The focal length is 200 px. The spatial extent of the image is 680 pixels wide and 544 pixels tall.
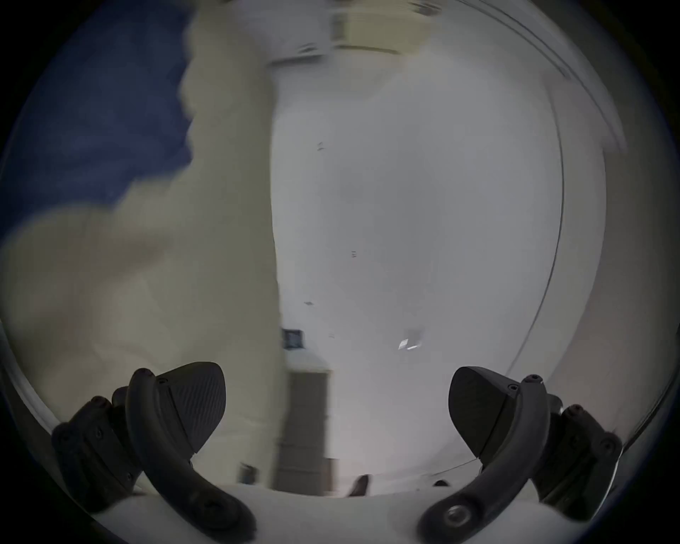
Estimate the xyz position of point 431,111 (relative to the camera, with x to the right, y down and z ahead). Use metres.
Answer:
(0.572, -1.016, 0.911)

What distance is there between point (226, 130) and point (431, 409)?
104.96 inches

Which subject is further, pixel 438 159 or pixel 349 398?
pixel 349 398

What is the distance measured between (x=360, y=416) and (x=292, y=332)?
1.170 metres

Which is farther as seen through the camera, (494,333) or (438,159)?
(494,333)

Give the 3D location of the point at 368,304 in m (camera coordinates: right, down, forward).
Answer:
(0.187, 0.208, 1.318)

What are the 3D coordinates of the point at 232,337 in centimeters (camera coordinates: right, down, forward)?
(-35.9, 21.4, 58.2)

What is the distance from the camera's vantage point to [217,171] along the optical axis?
15.70 inches

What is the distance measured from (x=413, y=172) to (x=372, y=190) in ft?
0.921

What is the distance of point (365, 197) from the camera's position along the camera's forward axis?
109.3 centimetres

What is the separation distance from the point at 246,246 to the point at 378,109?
106.0cm

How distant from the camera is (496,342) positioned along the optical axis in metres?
1.517

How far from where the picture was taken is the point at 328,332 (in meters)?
1.379

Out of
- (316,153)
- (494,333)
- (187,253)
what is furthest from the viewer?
(494,333)

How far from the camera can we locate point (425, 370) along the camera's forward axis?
154.4 cm

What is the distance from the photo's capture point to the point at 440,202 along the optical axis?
1.112 metres

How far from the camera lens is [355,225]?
3.755 feet

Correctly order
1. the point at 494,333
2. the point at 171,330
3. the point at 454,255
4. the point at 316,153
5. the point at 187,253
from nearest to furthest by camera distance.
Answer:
the point at 171,330 → the point at 187,253 → the point at 316,153 → the point at 454,255 → the point at 494,333

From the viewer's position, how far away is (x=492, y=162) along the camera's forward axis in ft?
3.342

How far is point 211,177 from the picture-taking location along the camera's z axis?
1.246 feet

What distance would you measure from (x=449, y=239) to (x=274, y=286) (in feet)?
3.812

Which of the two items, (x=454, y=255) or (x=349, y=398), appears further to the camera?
(x=349, y=398)

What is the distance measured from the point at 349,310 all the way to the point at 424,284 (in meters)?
0.541
